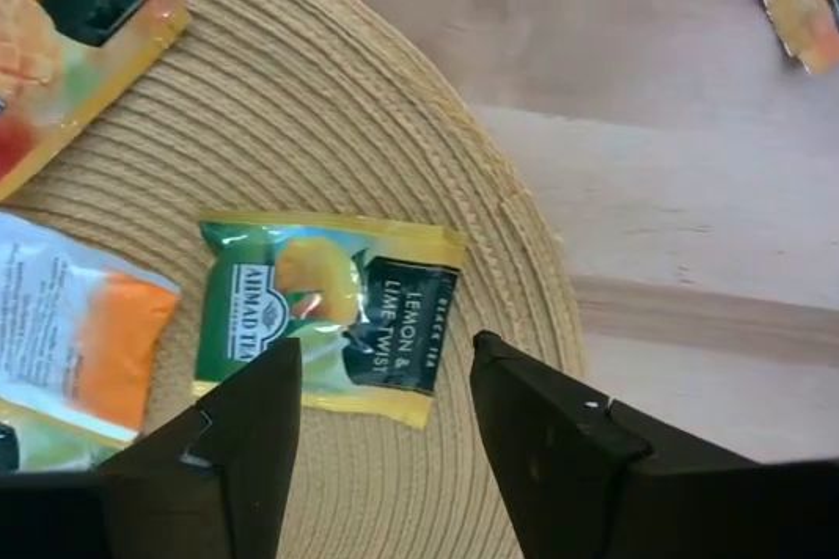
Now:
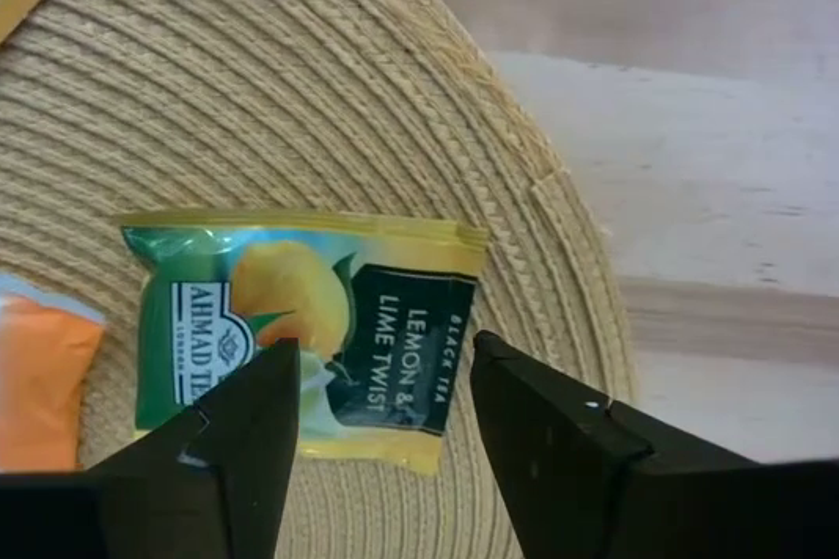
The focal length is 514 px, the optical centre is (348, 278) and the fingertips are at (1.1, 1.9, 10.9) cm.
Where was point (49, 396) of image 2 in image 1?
[133, 348]
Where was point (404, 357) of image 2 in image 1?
[403, 329]
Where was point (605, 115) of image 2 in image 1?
[557, 152]
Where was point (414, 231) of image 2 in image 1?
[412, 233]
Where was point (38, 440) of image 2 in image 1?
[120, 385]
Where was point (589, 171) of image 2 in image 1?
[545, 193]
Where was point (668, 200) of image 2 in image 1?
[605, 216]
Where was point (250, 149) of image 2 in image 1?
[295, 169]
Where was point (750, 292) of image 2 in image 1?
[671, 290]
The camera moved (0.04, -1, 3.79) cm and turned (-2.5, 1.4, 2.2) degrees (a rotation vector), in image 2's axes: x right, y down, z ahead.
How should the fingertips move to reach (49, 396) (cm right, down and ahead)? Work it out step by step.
Same point in image 1: (133, 348)
Lens distortion: small
Without the rotation = (133, 348) rotated by (2.5, -1.4, -2.2) degrees = (122, 334)
Parallax in x = 122 − 49 = 73 px
Pixels from centre = 122 − 348 = -226 px
Depth = (focal length × move right − pixels from centre × move ahead) / parallax = (514 × 0.04 − (-226) × 3.79) / 73 = (20.56 − (-856.54)) / 73 = 877.1 / 73 = 12.0 cm
Right of the camera = (x − centre x) × depth / focal length = (49 − 348) × 12.0 / 514 = -7.0 cm
Down from the camera = (y − centre y) × depth / focal length = (396 − 278) × 12.0 / 514 = 2.8 cm
From the fingertips = (right, down, depth) − fingertips = (-7.0, 2.8, 12.0) − (1.1, 1.9, 10.9) = (-8.1, 0.9, 1.1) cm
If I closed now, would that point be between the fingertips? no
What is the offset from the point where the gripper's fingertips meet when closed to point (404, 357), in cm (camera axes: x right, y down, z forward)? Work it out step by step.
Same point in image 1: (403, 329)
Lens distortion: small
Without the rotation = (403, 329) rotated by (2.5, -1.4, -2.2) degrees = (392, 304)
Parallax in y = 304 − 357 = -53 px
Pixels from centre = 304 − 278 = 26 px
Depth = (focal length × move down − pixels from centre × move ahead) / parallax = (514 × (-1) − 26 × 3.79) / (-53) = (-514 − 98.54) / (-53) = -612.54 / (-53) = 11.6 cm
Right of the camera = (x − centre x) × depth / focal length = (404 − 348) × 11.6 / 514 = 1.3 cm
Down from the camera = (y − centre y) × depth / focal length = (357 − 278) × 11.6 / 514 = 1.8 cm
From the fingertips = (right, down, depth) − fingertips = (1.3, 1.8, 11.6) − (1.1, 1.9, 10.9) = (0.2, -0.1, 0.7) cm
If I closed now, would that point be between the fingertips? maybe
